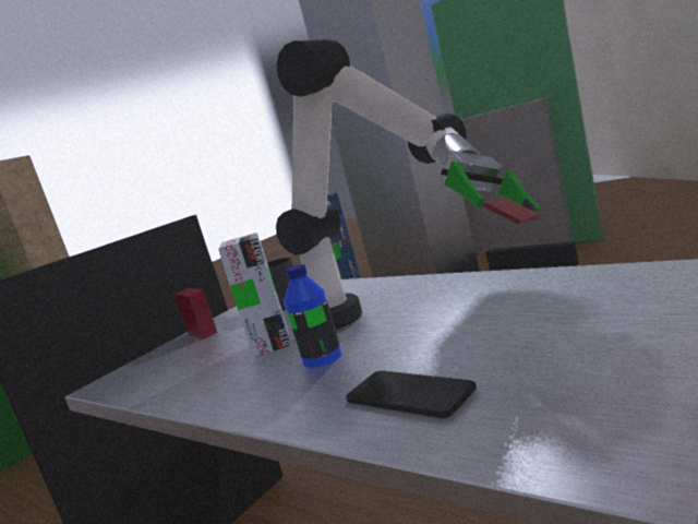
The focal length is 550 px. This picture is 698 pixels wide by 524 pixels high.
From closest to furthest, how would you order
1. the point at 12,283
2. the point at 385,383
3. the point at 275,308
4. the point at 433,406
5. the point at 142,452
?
1. the point at 433,406
2. the point at 385,383
3. the point at 275,308
4. the point at 12,283
5. the point at 142,452

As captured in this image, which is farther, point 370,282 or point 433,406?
point 370,282

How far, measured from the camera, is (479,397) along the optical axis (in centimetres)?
62.4

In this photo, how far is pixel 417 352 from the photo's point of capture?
31.13 inches

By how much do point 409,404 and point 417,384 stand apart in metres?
0.05

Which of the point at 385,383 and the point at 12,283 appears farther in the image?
the point at 12,283

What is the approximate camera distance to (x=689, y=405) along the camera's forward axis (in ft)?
1.68

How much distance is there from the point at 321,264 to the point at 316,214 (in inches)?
3.53

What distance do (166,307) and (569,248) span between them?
177.7 cm

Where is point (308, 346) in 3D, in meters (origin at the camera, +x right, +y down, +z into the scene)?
(-0.061, 0.127, 0.828)

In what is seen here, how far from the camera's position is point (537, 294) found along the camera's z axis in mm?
883

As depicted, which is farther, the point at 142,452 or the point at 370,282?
the point at 142,452

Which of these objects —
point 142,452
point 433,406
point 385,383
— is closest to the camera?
point 433,406

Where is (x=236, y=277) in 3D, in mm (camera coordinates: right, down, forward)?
(-189, 26, 920)

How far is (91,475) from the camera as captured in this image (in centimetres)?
130.3

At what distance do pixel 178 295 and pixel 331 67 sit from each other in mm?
583

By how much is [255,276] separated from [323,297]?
155 mm

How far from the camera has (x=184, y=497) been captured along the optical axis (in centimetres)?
148.9

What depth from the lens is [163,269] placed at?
148.3 cm

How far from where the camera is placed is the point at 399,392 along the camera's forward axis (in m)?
0.67

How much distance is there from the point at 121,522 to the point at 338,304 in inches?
33.81

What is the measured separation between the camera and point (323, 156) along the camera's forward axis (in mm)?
909

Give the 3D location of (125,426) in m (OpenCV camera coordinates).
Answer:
(-0.557, 0.410, 1.376)
